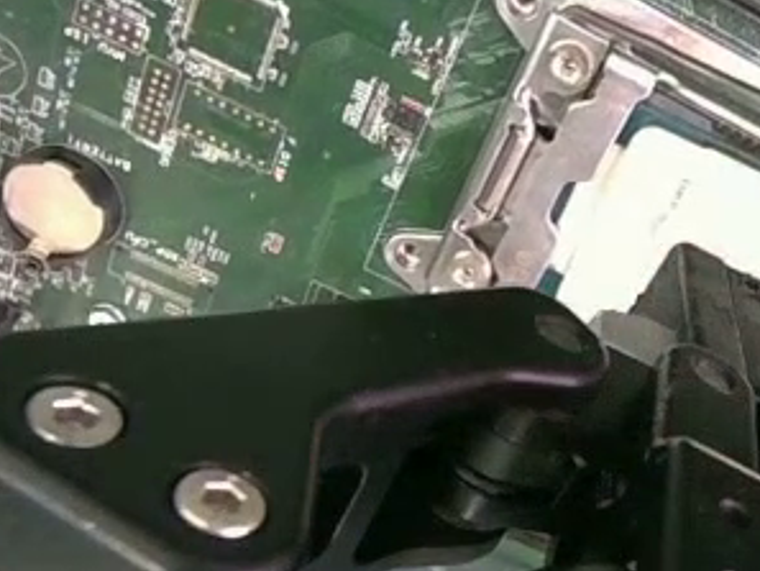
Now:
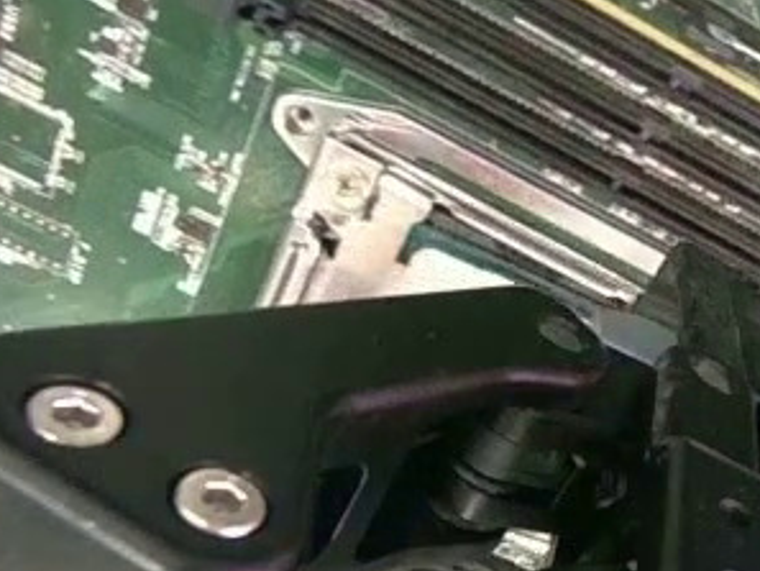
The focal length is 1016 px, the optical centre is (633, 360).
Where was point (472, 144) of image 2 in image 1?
[692, 22]
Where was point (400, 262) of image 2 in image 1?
[619, 143]
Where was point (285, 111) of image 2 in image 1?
out of view
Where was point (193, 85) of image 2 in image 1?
out of view
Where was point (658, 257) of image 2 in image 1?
out of view
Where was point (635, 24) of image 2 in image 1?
out of view
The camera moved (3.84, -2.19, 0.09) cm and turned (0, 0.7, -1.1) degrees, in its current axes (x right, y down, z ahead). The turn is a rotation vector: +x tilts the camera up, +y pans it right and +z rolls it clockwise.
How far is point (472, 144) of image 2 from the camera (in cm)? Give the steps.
In image 1: (692, 22)
Lens distortion: small
With the camera's turn undone = (692, 22) rotated by (0, -0.7, 1.1) degrees = (686, 23)
Parallax in x = 686 - 472 = 214 px
Pixels from centre = 686 - 633 = 53 px
Depth = (focal length * move right - pixels from centre * move ahead) / parallax = (1016 * 3.84 - 53 * 0.09) / 214 = (3901.44 - 4.77) / 214 = 3896.67 / 214 = 18.2 cm
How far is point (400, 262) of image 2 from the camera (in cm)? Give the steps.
In image 1: (619, 143)
Lens distortion: small
With the camera's turn undone = (619, 143) rotated by (0, -0.7, 1.1) degrees = (611, 143)
Parallax in x = 611 - 400 = 211 px
Pixels from centre = 611 - 633 = -22 px
Depth = (focal length * move right - pixels from centre * move ahead) / parallax = (1016 * 3.84 - (-22) * 0.09) / 211 = (3901.44 - (-1.98)) / 211 = 3903.42 / 211 = 18.5 cm
